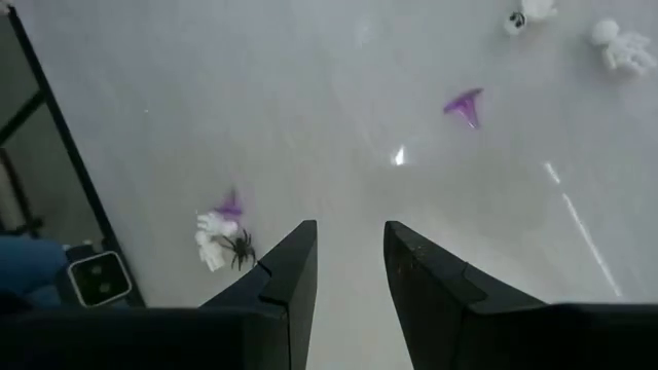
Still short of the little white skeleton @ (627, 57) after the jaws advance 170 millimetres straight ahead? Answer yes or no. no
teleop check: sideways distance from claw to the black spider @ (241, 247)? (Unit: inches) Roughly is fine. I'd say 3 inches left.
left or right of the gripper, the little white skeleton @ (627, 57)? That's right.
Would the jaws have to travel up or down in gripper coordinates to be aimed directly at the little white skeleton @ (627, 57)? It's up in the gripper's frame.
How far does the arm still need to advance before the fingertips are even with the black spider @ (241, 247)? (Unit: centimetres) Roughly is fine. Something like 14 centimetres.
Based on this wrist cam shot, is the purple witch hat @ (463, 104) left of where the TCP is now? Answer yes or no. no
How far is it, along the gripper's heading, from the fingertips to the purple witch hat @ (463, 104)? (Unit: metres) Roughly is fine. 0.11 metres from the fingertips.
